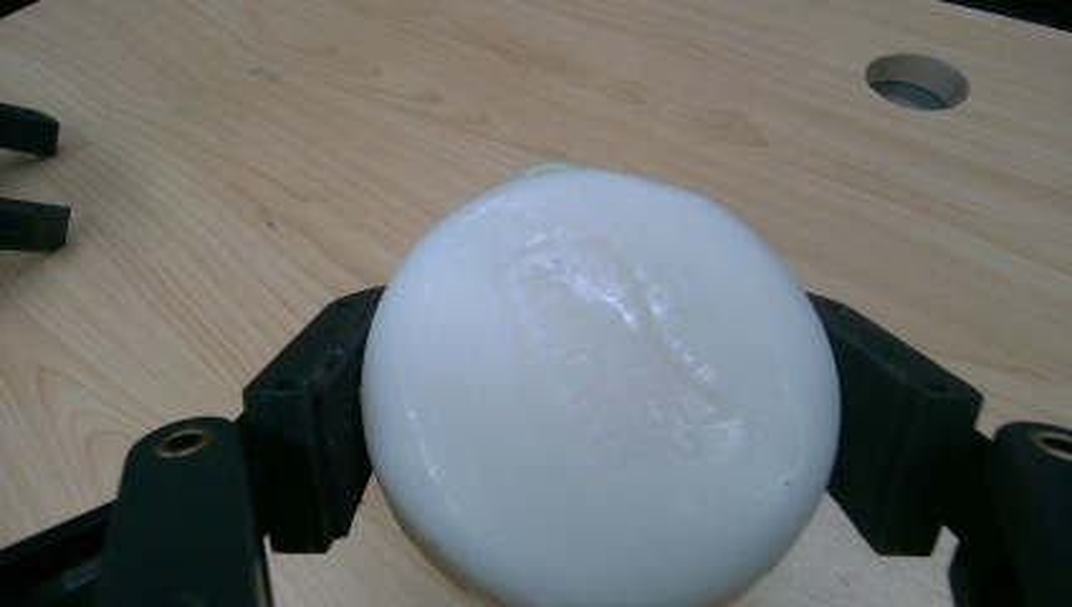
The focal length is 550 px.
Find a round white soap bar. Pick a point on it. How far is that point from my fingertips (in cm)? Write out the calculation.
Where the fingertips would meet: at (578, 335), depth ≈ 11.2 cm
Round white soap bar: at (600, 405), depth ≈ 6.7 cm
Ahead = object depth - fingertip depth = 6.7 - 11.2 = -4.5 cm
Right of the fingertips ≈ -0.1 cm
Down from the fingertips ≈ 0.6 cm
Straight-line distance = √(ahead² + right² + down²) = √((-4.5)² + (-0.1)² + 0.6²) = 4.5 cm
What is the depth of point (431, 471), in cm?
6.6
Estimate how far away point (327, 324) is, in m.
0.081
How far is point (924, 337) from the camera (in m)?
0.207
